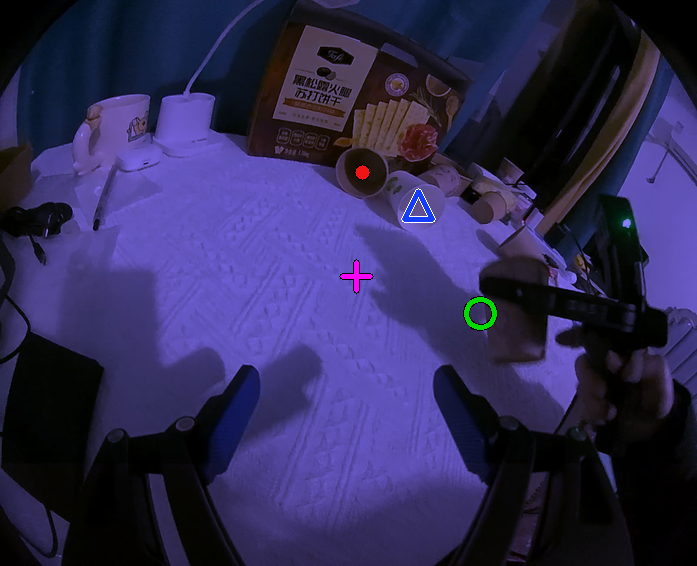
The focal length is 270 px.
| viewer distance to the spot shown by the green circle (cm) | 30 |
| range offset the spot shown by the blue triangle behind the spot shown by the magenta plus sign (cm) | 8 |
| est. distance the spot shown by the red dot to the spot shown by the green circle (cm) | 25 |
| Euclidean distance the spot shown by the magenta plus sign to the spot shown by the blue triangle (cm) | 16 |
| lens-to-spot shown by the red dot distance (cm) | 36 |
